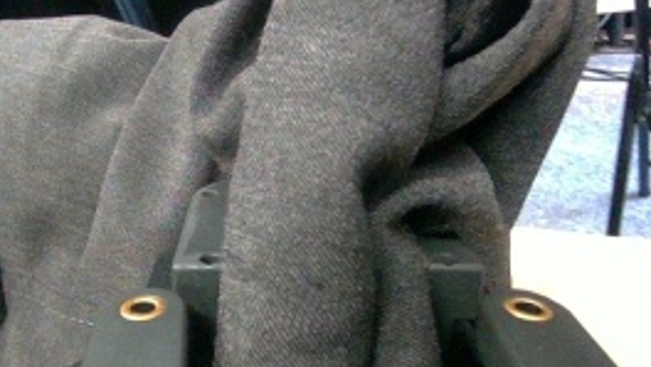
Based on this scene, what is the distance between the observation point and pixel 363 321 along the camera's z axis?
68mm

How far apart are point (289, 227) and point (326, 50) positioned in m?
0.024

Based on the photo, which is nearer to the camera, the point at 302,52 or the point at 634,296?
the point at 302,52

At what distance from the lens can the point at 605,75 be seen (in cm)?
188.5

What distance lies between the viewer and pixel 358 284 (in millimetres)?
68

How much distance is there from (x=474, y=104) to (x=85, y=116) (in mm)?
80

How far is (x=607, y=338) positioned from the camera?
0.416m

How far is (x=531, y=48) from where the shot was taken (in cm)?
7.7

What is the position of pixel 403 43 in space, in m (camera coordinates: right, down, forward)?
(0.010, -0.018, 0.071)

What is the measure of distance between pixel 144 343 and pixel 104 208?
0.192 ft

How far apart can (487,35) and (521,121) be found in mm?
17

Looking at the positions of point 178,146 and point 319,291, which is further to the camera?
point 178,146

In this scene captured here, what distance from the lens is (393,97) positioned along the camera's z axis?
71 millimetres

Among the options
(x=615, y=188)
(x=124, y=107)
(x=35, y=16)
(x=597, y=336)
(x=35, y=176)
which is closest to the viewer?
(x=124, y=107)

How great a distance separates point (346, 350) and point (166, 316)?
0.91 inches

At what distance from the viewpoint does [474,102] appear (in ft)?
0.258

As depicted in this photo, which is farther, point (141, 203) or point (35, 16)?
point (35, 16)

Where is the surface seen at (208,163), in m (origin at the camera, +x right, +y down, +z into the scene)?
(-0.024, -0.004, 0.109)

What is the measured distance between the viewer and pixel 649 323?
0.419 meters

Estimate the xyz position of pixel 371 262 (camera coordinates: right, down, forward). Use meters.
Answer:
(0.006, 0.010, 0.071)

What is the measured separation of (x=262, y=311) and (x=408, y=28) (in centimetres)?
4.0

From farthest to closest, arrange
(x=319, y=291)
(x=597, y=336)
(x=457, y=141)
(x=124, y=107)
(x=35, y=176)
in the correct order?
(x=597, y=336), (x=35, y=176), (x=124, y=107), (x=457, y=141), (x=319, y=291)

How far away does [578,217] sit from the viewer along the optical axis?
54.91 inches
